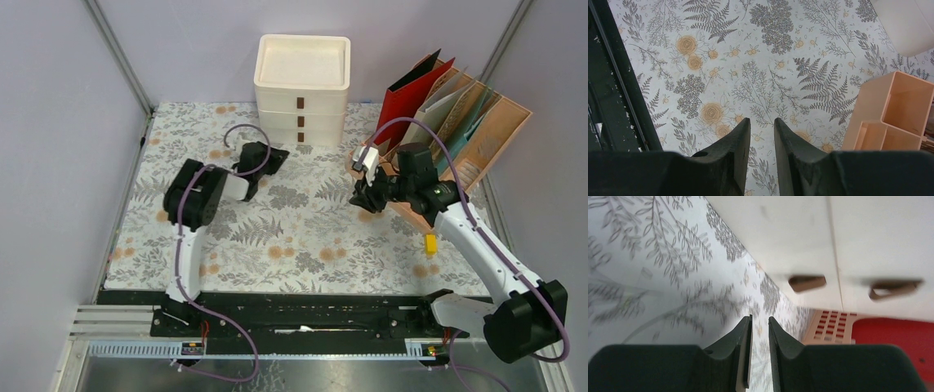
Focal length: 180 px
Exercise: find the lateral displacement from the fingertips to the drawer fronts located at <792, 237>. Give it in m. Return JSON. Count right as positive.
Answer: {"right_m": 0.024}
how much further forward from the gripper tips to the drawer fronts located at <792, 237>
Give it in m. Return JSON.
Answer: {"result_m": 0.034}
